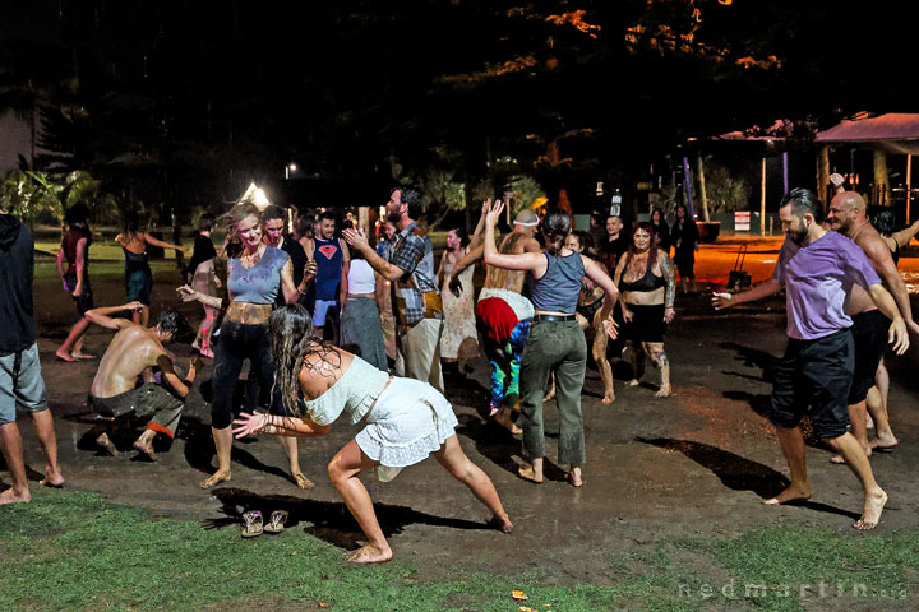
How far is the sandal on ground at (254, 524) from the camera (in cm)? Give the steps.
Endpoints: (252, 510), (252, 537)
True size: about 16.3 cm
Size in pixels = 537 - 510 = 27 px
Focal length: about 930 px
Distance from the camera = focal length * true size / size in pixels = 930 * 16.3 / 27 = 561.4 cm
